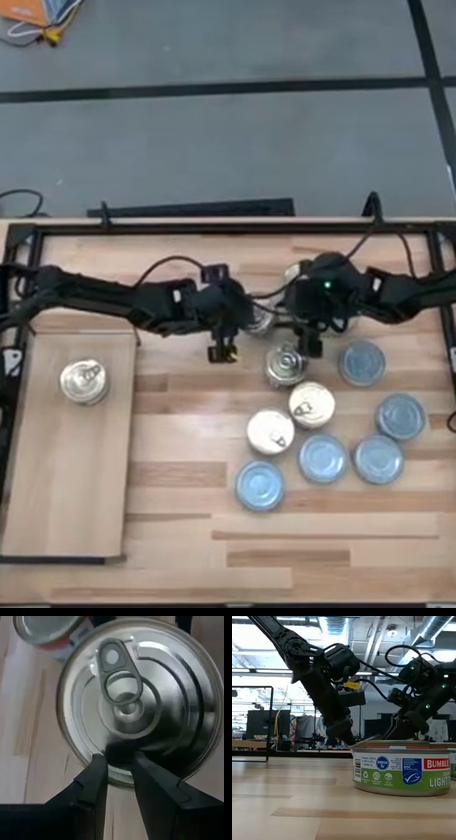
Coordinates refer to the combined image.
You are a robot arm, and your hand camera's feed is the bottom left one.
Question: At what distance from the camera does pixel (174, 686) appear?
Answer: 11.0 cm

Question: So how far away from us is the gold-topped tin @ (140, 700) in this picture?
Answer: 11.2 cm

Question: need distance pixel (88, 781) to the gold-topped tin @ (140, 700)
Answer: 5.8 cm

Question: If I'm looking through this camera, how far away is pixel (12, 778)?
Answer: 16.0 cm

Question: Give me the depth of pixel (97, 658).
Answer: 11.7 cm

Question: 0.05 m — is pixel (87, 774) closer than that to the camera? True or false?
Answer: False

